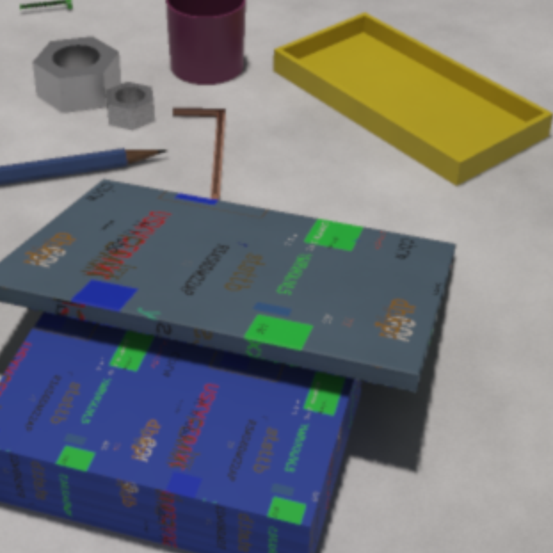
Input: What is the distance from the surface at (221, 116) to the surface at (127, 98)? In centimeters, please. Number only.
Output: 4.1
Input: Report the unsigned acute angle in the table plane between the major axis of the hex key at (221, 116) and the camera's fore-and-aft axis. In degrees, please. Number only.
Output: 1
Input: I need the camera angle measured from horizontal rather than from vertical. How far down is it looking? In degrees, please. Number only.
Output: 41
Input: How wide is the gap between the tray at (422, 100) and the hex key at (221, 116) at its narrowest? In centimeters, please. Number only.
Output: 3.8
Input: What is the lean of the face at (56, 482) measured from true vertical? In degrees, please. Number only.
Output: 0
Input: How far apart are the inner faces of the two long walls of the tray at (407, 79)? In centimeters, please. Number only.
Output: 5.0
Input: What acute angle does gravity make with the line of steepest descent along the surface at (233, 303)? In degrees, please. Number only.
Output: 73
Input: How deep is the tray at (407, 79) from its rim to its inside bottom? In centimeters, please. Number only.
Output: 0.9
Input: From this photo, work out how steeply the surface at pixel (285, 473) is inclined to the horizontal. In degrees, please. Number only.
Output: 0
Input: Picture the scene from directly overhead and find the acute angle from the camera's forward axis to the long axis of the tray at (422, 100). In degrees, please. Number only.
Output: 41
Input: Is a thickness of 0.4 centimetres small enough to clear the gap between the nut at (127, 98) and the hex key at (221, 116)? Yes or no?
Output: yes
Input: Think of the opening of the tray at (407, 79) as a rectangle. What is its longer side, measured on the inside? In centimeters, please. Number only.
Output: 10.4
